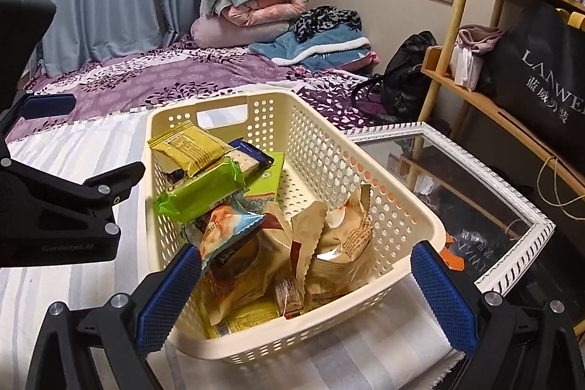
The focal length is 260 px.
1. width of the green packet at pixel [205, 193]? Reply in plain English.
About 2.7 centimeters, judging by the image.
